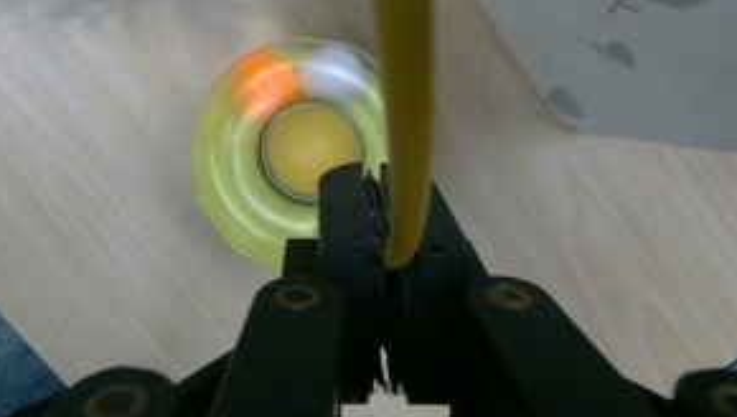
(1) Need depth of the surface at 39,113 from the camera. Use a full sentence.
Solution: Looking through the camera, the surface at 39,113 is about 23.3 cm away.
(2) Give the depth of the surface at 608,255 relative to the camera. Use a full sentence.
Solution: From the viewpoint of this photo, the surface at 608,255 is 29.4 cm away.
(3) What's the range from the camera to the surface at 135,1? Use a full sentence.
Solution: The surface at 135,1 sits 23.2 cm from the camera.
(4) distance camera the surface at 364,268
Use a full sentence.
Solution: Looking through the camera, the surface at 364,268 is about 8.4 cm away.
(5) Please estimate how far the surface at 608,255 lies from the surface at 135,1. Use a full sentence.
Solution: A string stretched from the surface at 608,255 to the surface at 135,1 would measure 26.1 cm.
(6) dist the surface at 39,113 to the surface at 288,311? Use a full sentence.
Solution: distance from the surface at 39,113 to the surface at 288,311 is roughly 21.9 cm
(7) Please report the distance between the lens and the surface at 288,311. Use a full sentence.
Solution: In camera coordinates, the surface at 288,311 has a depth of 7.2 cm.
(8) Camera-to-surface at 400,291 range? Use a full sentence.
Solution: The distance between the lens and the surface at 400,291 is 8.6 cm.
